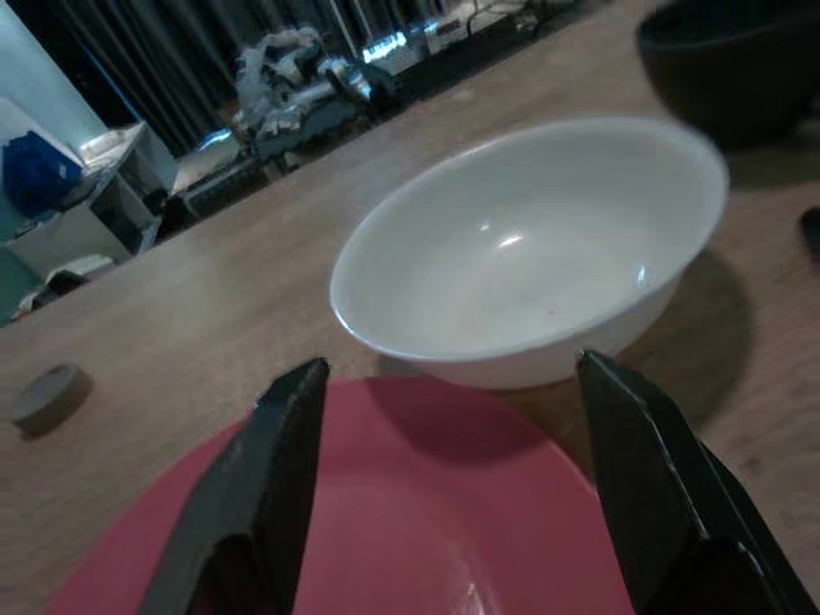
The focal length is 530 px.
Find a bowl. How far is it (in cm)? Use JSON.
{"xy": [527, 269], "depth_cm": 22.5}
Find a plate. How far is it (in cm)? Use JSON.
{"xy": [383, 540], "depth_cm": 16.5}
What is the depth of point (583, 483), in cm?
14.1
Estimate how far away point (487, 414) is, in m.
0.17
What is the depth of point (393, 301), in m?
0.22
